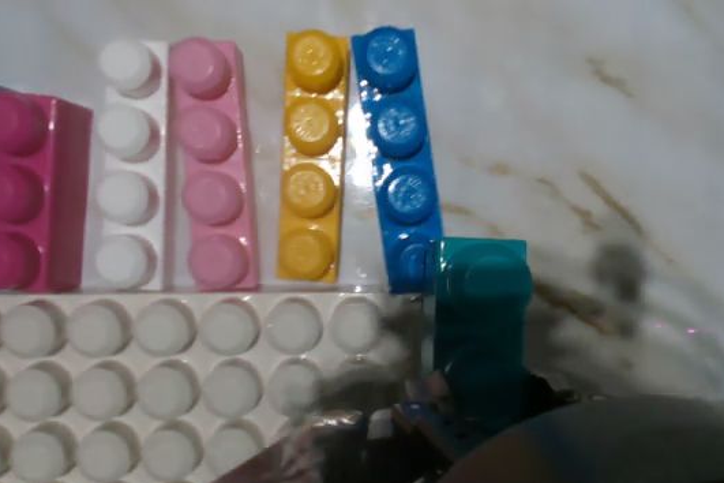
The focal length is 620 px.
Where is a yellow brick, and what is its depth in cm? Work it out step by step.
Pixel: (310, 154)
Edges: (307, 279), (318, 31)
Apparent span = sqrt((318 - 307)^2 + (279 - 31)^2) = 248 px
Actual span: about 11.9 cm
Depth = focal length * actual span / apparent span = 620 * 11.9 / 248 = 29.8 cm
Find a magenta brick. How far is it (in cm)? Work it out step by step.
Pixel: (14, 191)
Edges: (22, 289), (33, 96)
Apparent span = sqrt((33 - 22)^2 + (289 - 96)^2) = 193 px
Actual span: about 9.0 cm
Depth = focal length * actual span / apparent span = 620 * 9.0 / 193 = 28.9 cm
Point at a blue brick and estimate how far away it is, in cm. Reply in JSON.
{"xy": [396, 156], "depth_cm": 29.0}
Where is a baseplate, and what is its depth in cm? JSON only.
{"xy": [135, 396], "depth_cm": 31.2}
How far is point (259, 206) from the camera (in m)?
0.333
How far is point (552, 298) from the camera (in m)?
0.341
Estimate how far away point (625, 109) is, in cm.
33.6
